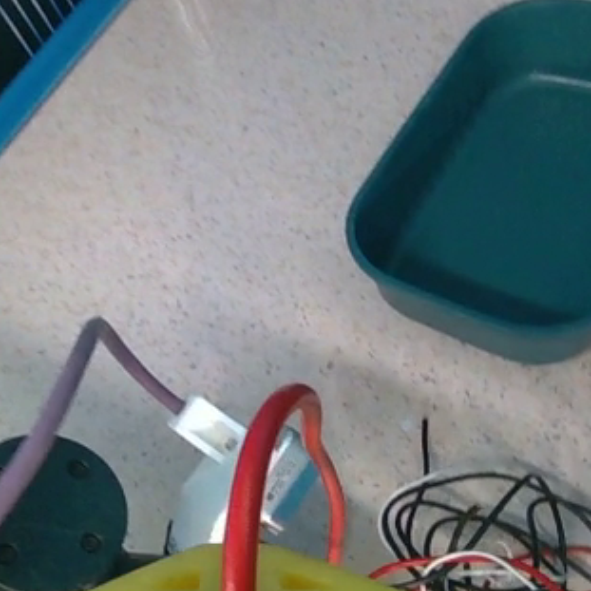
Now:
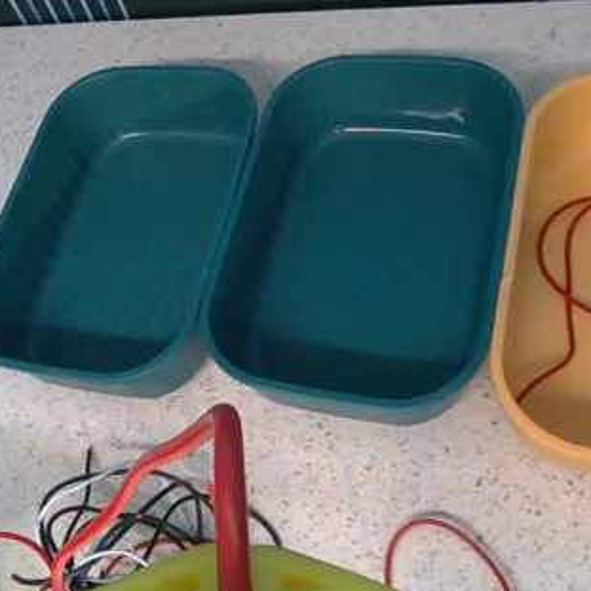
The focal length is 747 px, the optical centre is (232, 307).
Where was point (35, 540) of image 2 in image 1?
[356, 475]
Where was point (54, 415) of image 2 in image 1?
[400, 351]
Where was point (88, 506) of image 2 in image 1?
[425, 460]
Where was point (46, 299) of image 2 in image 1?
[413, 228]
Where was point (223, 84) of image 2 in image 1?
out of view
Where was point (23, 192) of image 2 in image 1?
[428, 109]
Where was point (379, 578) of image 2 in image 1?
out of view
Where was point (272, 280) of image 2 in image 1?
out of view
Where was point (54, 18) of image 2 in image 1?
out of view
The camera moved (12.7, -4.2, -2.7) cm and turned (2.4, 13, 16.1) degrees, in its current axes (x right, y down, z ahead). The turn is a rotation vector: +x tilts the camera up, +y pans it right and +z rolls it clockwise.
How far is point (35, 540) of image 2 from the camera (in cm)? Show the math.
Match in image 1: (356, 475)
Lens distortion: small
Corrected for the turn = (356, 475) rotated by (-2.4, -13, -16.1) degrees = (234, 487)
Shift in x = 234 − 35 = 199 px
Pixels from centre = 234 − 232 = 2 px
Depth = (focal length × move right − pixels from centre × move ahead) ÷ shift = (747 × 12.7 − 2 × (-2.7)) ÷ 199 = (9486.9 − (-5.4)) ÷ 199 = 9492.3 ÷ 199 = 47.7 cm
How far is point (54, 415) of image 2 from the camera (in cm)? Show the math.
Match in image 1: (400, 351)
Lens distortion: small
Corrected for the turn = (400, 351) rotated by (-2.4, -13, -16.1) degrees = (240, 357)
Shift in x = 240 − 54 = 186 px
Pixels from centre = 240 − 232 = 8 px
Depth = (focal length × move right − pixels from centre × move ahead) ÷ shift = (747 × 12.7 − 8 × (-2.7)) ÷ 186 = (9486.9 − (-21.6)) ÷ 186 = 9508.5 ÷ 186 = 51.1 cm
